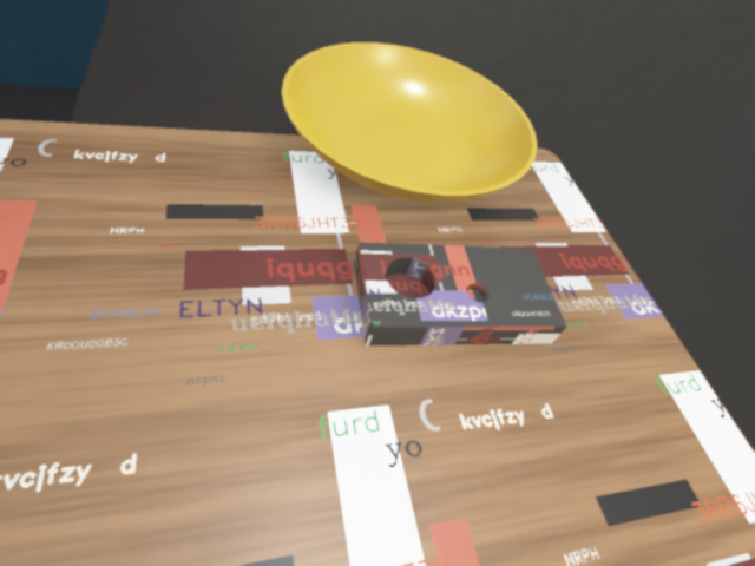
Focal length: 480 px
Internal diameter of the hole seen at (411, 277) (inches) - 1.1 inches
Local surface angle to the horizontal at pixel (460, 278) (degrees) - 0°
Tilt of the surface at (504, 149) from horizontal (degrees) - 42°
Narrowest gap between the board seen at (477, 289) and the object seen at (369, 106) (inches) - 1.1 inches
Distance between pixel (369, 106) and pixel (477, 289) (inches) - 7.3 inches
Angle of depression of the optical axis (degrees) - 49°
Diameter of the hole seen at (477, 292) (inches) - 0.5 inches
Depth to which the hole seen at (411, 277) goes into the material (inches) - 0.6 inches
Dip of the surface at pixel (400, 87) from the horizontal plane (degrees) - 35°
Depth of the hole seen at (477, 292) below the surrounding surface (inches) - 0.2 inches
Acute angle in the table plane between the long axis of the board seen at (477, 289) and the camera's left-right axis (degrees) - 8°
